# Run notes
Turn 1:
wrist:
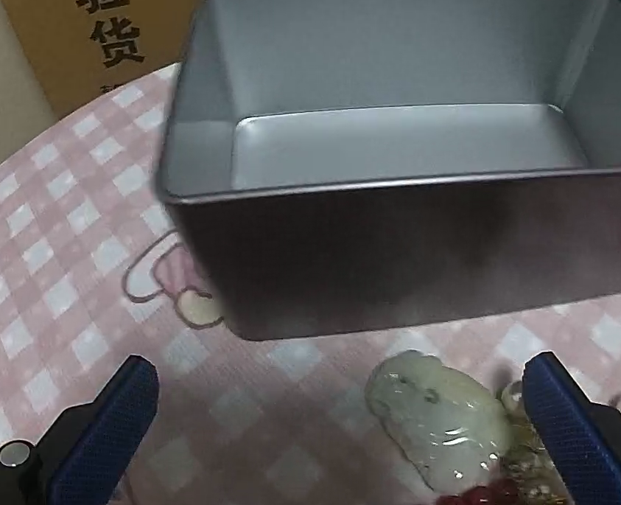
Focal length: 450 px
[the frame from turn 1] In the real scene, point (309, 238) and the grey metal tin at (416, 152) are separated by 9.4 centimeters, point to point.
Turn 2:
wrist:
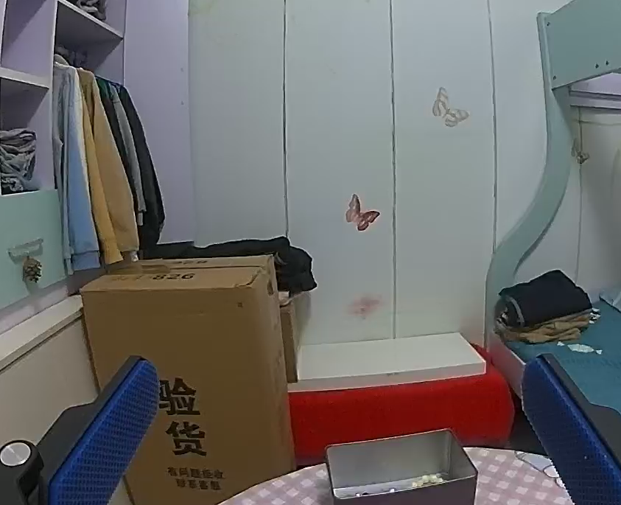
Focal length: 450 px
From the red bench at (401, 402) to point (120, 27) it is 166.8 centimeters.
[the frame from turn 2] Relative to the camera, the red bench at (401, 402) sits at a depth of 141.2 centimeters.
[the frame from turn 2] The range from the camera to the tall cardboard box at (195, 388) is 101.9 centimeters.
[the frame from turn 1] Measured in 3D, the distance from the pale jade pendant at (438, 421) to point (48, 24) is 87.8 centimeters.
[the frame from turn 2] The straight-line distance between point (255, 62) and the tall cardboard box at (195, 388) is 116.5 centimeters.
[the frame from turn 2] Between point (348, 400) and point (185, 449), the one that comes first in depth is point (185, 449).
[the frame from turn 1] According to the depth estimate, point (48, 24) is 65.7 centimeters from the camera.
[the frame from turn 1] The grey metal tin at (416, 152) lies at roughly 16.7 centimeters from the camera.
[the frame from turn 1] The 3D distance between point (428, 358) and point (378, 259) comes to 4.4 centimeters.
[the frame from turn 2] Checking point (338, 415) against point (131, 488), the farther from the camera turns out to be point (338, 415).
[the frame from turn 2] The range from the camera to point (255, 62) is 158.0 centimeters.
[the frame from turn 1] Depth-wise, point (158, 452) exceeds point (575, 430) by 4.0 centimeters.
